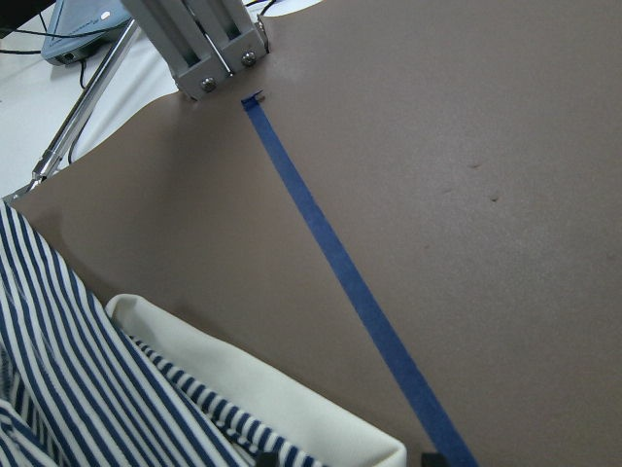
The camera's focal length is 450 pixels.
From this vantage point, how far off is point 302,57 (cm)? Tell me briefly.
It's roughly 30.4 cm from the lens.
Depth to point 199,374, please. Use cm. Tell me briefly.
20.6 cm or so.
Any idea how far point 302,57 is from point 358,17 (cm)? Tell me briefly.
The distance is about 4.7 cm.
Judge whether point 390,23 lies more than 41 cm away from the camera. Reply YES or NO.
NO
Point 358,17 closer than 41 cm to the lens? Reply YES or NO.
YES
Give me the range from the camera to point 132,251. Use cm. Tell me briefly.
I'd say 27.1 cm.
